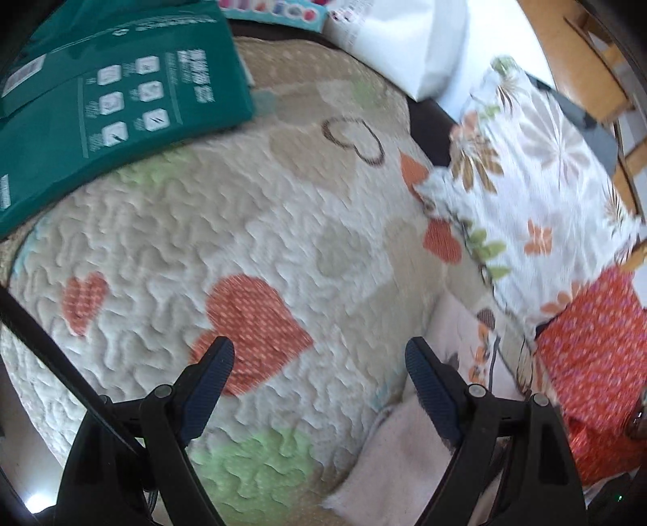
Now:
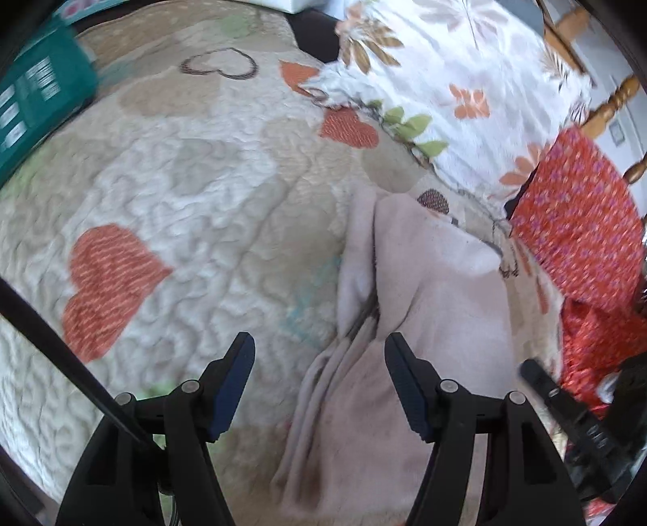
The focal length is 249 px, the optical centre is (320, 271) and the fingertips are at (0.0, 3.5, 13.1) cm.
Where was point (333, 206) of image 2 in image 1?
[420, 313]
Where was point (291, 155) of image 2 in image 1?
[402, 261]
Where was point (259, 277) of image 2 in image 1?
[365, 361]
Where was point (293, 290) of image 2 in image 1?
[384, 376]
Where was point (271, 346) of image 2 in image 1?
[361, 413]
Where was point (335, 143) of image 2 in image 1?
[432, 255]
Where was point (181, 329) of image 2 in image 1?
[309, 390]
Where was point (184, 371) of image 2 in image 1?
[298, 419]
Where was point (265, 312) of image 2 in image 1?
[363, 388]
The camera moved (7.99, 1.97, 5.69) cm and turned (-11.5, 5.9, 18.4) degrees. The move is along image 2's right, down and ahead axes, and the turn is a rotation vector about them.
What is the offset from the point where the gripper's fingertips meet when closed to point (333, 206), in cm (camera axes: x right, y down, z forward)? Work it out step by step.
In image 1: (420, 313)
Lens distortion: too large to triangulate
Estimated depth ≈ 23.0 cm
Right of the camera = (x − centre x) × depth ÷ focal length = (333 − 320) × 23.0 ÷ 249 = 1.2 cm
Down from the camera = (y − centre y) × depth ÷ focal length = (206 − 271) × 23.0 ÷ 249 = -6.0 cm
From the fingertips = (right, down, depth) − fingertips = (1.2, -6.0, 23.0) − (0.0, 3.5, 13.1) = (1.2, -9.5, 9.9) cm
Would closing now pinch that exact spot? no
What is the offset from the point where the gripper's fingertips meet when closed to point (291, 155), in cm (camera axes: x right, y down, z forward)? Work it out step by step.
In image 1: (402, 261)
Lens distortion: too large to triangulate
Estimated depth ≈ 22.2 cm
Right of the camera ≈ -2.8 cm
Down from the camera ≈ -11.2 cm
From the fingertips = (right, down, depth) − fingertips = (-2.8, -11.2, 22.2) − (0.0, 3.5, 13.1) = (-2.8, -14.7, 9.1) cm
Would closing now pinch that exact spot? no
